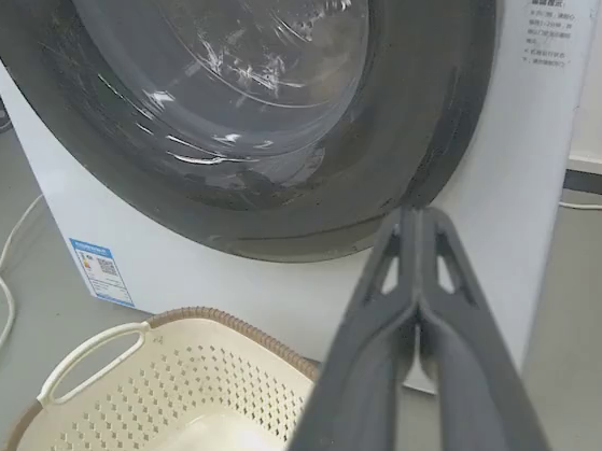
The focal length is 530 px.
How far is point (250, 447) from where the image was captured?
0.636 meters

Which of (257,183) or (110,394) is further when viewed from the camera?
(110,394)

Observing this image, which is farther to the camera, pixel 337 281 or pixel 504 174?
pixel 337 281

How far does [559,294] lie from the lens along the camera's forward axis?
74.7 centimetres

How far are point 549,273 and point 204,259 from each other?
51.7 cm

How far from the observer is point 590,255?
799 millimetres

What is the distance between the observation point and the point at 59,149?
65.2 cm

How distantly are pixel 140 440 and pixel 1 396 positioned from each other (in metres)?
0.229

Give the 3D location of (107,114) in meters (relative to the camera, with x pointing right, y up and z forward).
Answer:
(-0.184, 0.108, 0.546)

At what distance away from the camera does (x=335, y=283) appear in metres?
0.576

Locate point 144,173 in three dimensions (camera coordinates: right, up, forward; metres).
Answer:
(-0.150, 0.051, 0.551)

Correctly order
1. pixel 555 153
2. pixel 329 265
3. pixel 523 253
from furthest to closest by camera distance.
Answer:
pixel 329 265 → pixel 523 253 → pixel 555 153

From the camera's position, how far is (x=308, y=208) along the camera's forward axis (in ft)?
1.518

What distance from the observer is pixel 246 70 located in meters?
0.513

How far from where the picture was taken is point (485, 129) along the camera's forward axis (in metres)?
0.387

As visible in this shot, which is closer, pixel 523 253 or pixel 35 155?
pixel 523 253

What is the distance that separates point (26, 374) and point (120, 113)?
0.425m

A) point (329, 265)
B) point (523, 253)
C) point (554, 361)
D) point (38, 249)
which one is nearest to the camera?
point (523, 253)

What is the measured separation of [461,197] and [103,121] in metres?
0.351

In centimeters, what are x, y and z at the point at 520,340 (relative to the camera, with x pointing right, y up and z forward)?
(21.8, -11.7, 50.3)

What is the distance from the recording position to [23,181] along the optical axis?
1.195m

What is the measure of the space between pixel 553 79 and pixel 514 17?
0.168 ft

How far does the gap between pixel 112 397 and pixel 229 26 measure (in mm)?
400
